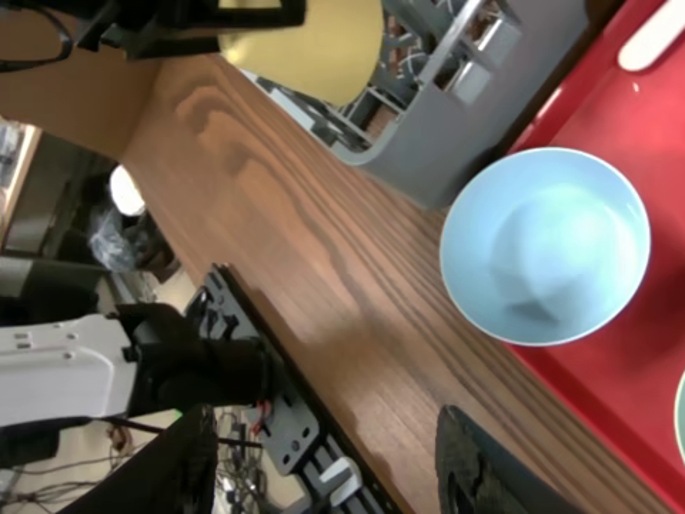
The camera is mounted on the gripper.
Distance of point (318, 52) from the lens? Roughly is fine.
Somewhere near 276 mm.
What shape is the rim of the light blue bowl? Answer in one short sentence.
The rim is round.
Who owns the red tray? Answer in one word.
Unknown
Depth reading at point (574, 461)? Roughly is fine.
Point (574, 461) sits about 291 mm away.
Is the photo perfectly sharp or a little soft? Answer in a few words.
A little soft
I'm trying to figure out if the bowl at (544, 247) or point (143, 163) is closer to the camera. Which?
The bowl at (544, 247) is the nearer one.
